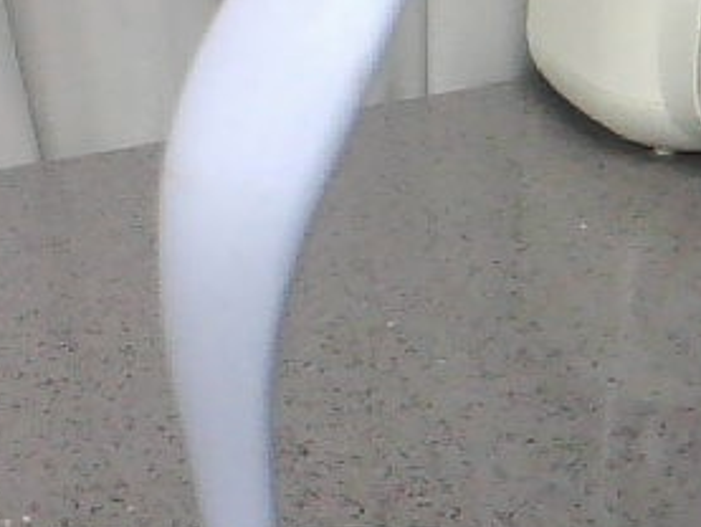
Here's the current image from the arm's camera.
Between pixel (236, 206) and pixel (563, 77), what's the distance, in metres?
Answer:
0.711 m
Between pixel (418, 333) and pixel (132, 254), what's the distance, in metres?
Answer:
0.183 m
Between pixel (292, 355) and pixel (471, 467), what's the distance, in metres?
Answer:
0.118 m
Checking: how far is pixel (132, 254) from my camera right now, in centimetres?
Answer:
70.7 cm
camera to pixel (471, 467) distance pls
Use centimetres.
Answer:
53.7 cm
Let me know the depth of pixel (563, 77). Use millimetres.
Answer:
785 mm
